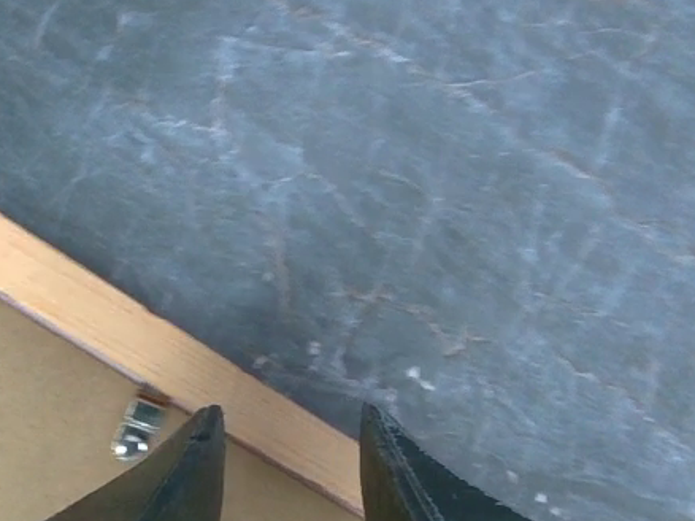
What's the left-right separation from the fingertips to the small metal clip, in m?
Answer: Left: 0.036 m
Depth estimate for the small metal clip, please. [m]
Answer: Approx. 0.165 m
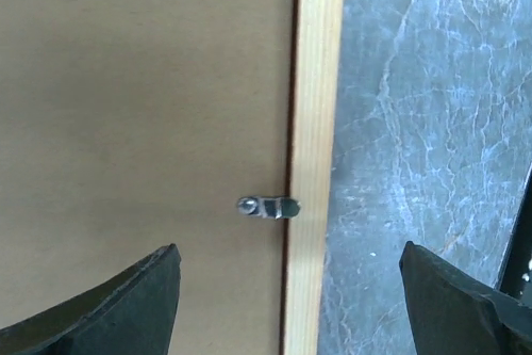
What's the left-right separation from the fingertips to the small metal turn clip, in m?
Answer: Left: 0.014 m
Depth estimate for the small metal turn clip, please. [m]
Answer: Approx. 0.173 m
